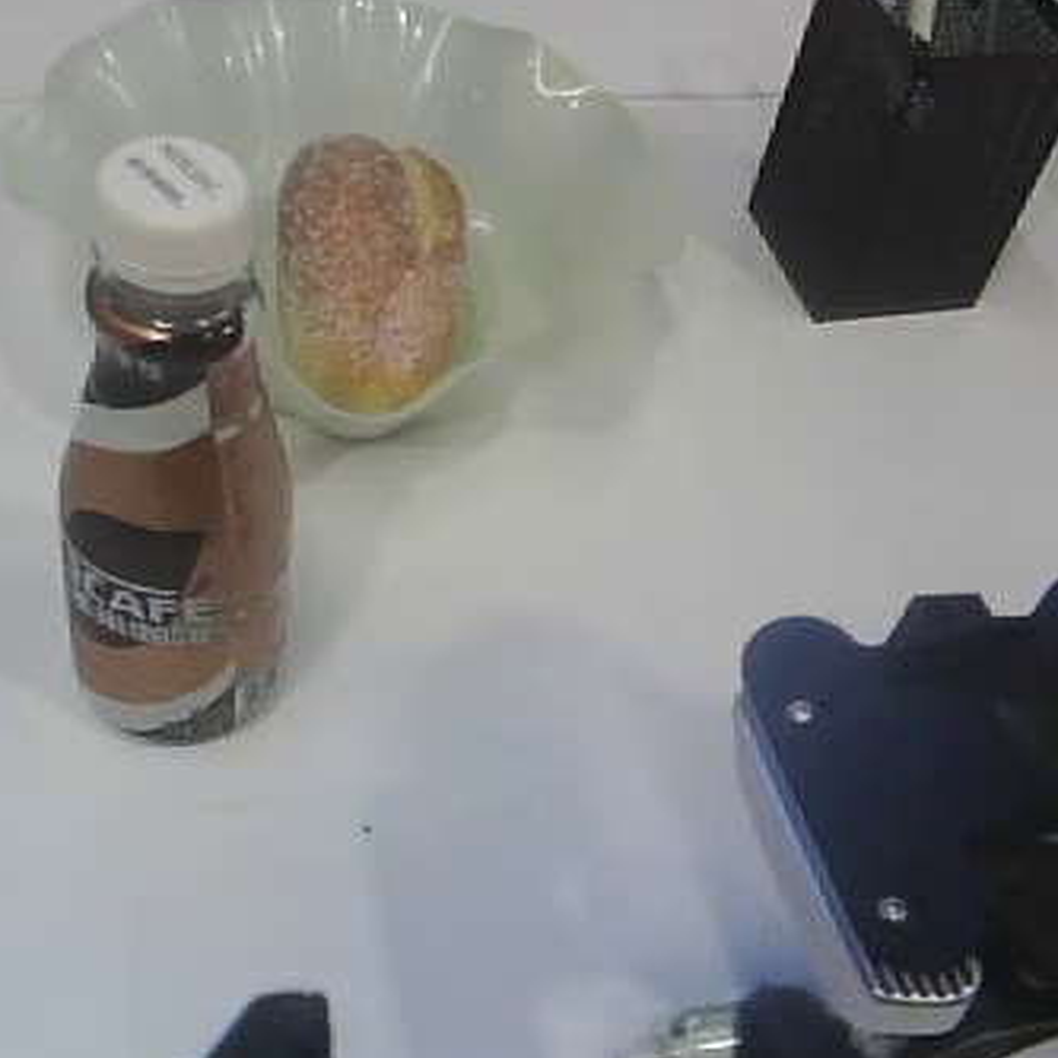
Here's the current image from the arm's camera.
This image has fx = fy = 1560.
The bread seen at (363, 268) and the coffee bottle seen at (173, 522) are 0.153 m apart.
In this image, the depth of the coffee bottle is roughly 0.365 m.
End to end, the bread spans about 0.091 m.
